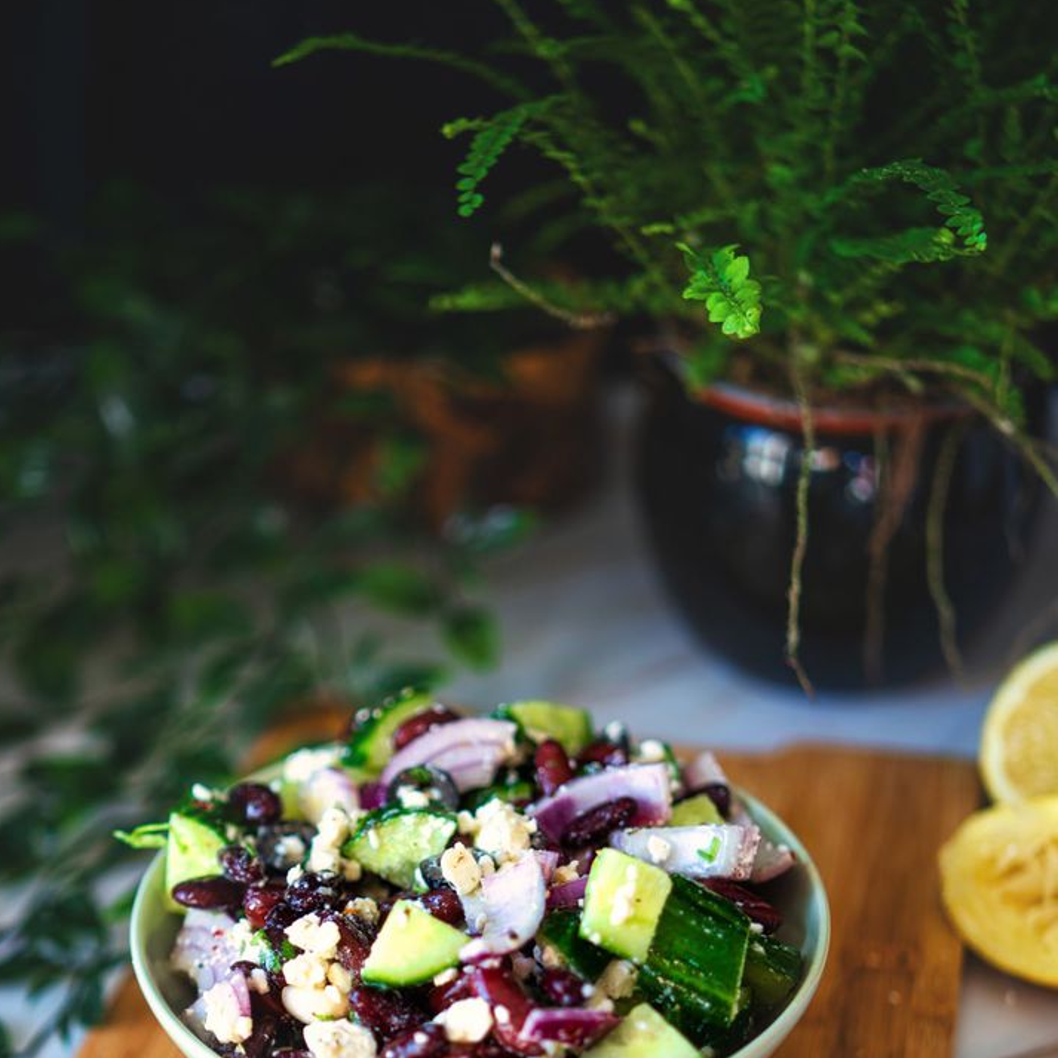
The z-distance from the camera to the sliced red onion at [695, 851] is fifty-eight centimetres.
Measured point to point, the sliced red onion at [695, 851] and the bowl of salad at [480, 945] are seven centimetres apart.
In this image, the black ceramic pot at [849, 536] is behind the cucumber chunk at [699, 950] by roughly eighteen centimetres.
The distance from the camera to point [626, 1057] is fifty-four centimetres.
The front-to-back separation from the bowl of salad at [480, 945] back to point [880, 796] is nineteen centimetres.
